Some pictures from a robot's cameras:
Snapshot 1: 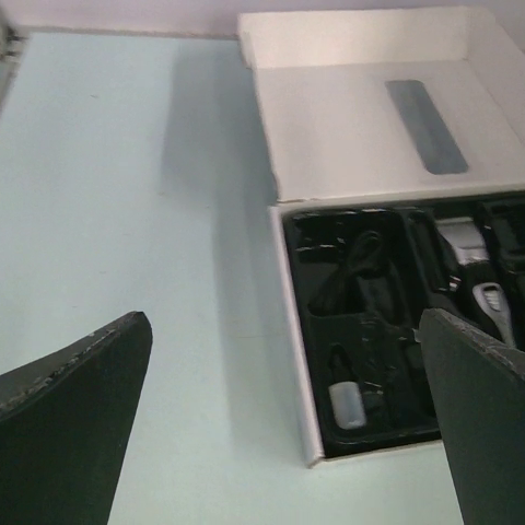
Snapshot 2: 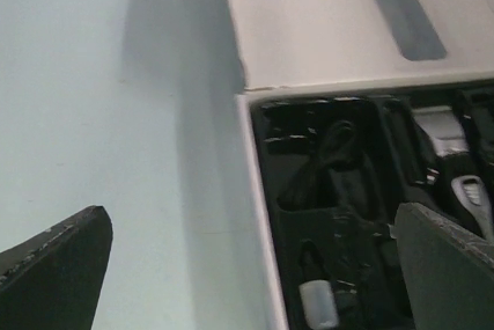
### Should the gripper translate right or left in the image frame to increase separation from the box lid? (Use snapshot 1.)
left

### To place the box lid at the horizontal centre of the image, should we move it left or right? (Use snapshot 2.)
left

